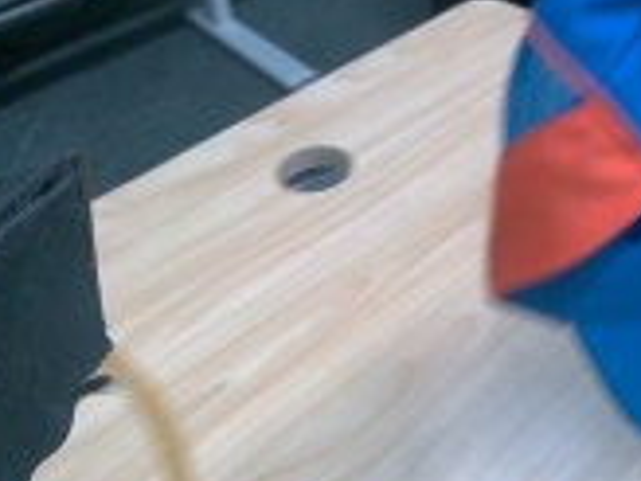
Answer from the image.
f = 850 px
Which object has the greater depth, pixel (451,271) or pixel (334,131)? Pixel (334,131)
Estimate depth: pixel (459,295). 46.2 cm
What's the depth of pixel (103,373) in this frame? 45.7 cm
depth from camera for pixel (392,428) 40.7 cm
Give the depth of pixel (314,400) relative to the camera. 42.6 cm
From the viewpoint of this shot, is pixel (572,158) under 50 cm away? Yep
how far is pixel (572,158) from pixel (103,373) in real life 31.5 cm
